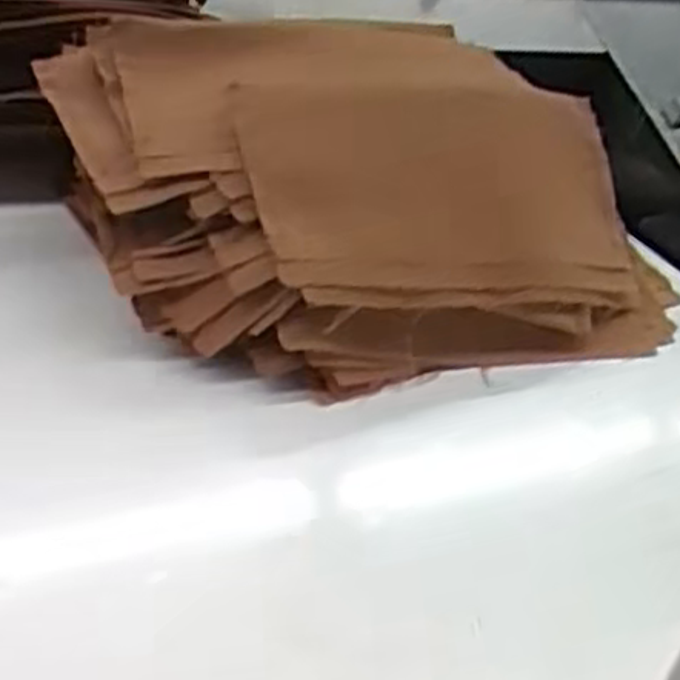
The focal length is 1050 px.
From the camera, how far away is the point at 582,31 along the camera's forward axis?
105.5 centimetres

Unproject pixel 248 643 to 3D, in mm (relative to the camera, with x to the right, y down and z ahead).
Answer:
(-47, 155, 532)

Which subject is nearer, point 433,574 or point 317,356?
point 317,356

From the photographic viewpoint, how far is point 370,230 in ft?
1.494

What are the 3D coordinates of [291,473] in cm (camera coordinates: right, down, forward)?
(-2.2, 6.1, 47.8)

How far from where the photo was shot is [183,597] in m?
0.525

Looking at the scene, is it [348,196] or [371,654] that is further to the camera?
[371,654]

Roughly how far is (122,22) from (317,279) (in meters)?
0.180

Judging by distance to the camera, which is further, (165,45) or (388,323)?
(165,45)

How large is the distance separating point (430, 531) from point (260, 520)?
3.18 inches

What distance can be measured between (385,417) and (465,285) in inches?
2.88

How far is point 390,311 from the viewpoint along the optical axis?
46.0 cm

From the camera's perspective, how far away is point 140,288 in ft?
1.489

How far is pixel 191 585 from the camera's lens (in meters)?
0.522

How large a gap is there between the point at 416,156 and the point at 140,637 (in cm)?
28.0

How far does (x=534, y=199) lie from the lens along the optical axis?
50.8 centimetres

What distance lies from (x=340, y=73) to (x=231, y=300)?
0.122 m

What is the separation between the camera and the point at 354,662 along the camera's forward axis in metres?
0.536

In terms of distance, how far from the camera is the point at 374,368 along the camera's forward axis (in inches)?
18.17

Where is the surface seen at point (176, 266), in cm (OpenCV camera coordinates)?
(-7.1, -3.2, 45.4)

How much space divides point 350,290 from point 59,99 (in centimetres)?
16.5
